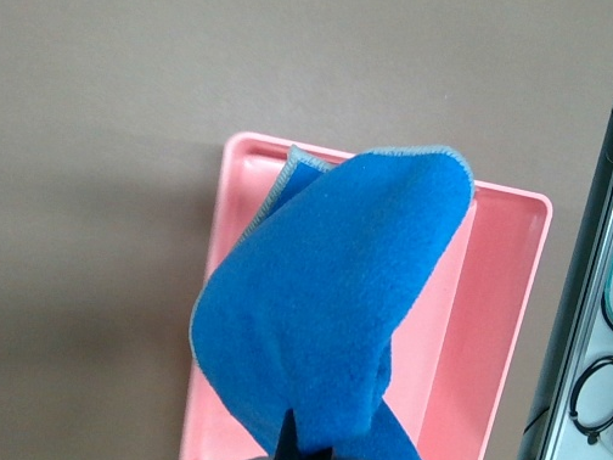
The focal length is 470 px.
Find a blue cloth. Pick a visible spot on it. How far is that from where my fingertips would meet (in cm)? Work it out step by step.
Where the fingertips would meet: at (311, 433), depth ≈ 16.4 cm
Blue cloth: at (297, 315), depth ≈ 14.3 cm
Forward = object depth - fingertip depth = 14.3 - 16.4 = -2.1 cm
Right of the fingertips ≈ -0.3 cm
Down from the fingertips ≈ -4.4 cm
Distance = sqrt(forward^2 + right^2 + down^2) = sqrt((-2.1)^2 + (-0.3)^2 + (-4.4)^2) = 4.9 cm
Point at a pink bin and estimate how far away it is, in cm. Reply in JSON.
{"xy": [454, 345], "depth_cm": 45.5}
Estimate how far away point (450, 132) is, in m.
0.427
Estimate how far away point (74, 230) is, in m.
0.384
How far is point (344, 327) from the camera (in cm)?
13.6
